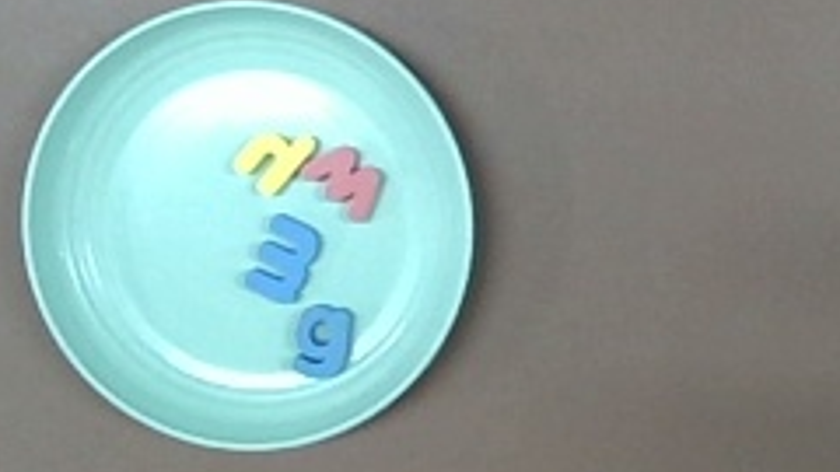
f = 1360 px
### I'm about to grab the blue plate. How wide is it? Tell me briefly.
Approximately 19.7 centimeters.

